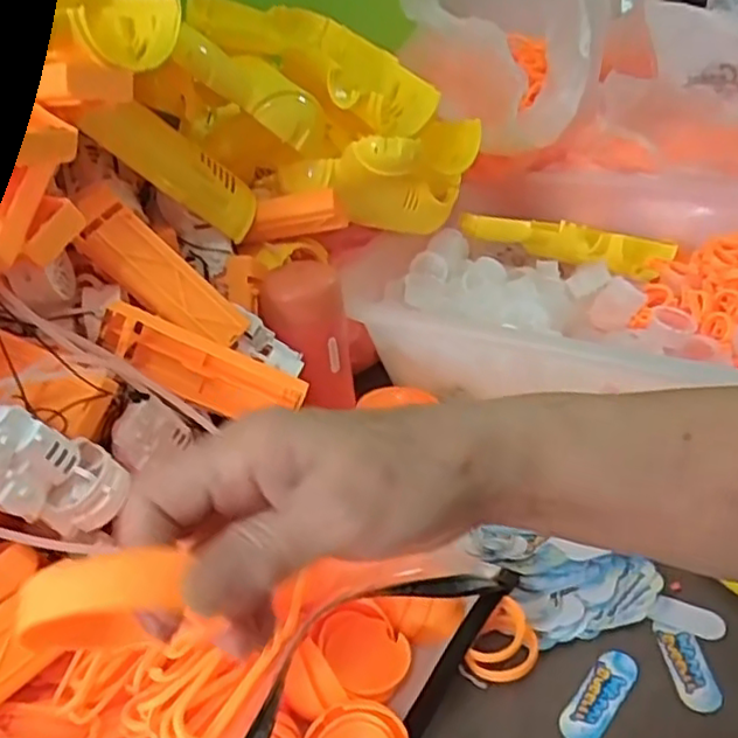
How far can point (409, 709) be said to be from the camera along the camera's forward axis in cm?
33.6

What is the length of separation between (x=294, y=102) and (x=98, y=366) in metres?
0.20

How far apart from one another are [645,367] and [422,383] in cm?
16.0

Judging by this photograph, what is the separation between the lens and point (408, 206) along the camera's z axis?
0.55 m

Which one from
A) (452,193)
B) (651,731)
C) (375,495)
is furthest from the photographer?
(452,193)

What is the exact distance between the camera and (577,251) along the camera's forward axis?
0.59 meters

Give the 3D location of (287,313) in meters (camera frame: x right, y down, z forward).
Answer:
(-0.049, -0.033, 0.446)

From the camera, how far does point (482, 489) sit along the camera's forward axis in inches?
9.34

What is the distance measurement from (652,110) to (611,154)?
59mm

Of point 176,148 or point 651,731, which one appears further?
point 176,148

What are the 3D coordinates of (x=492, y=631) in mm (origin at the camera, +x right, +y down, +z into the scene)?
(61, 129, 368)

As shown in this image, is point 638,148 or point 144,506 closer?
point 144,506

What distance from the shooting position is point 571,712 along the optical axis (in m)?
0.33

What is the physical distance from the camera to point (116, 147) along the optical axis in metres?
0.42

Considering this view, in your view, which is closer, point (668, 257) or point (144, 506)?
point (144, 506)

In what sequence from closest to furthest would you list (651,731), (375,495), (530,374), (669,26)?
(375,495) < (651,731) < (530,374) < (669,26)

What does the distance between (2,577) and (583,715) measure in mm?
255

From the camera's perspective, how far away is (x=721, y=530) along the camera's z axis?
257mm

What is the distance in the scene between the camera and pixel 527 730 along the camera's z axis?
322mm

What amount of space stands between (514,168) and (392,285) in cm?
18.6

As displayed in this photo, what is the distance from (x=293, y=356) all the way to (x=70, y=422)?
14.0 cm

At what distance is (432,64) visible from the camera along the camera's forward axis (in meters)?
0.65

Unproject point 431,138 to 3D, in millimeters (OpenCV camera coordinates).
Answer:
(46, -170, 548)
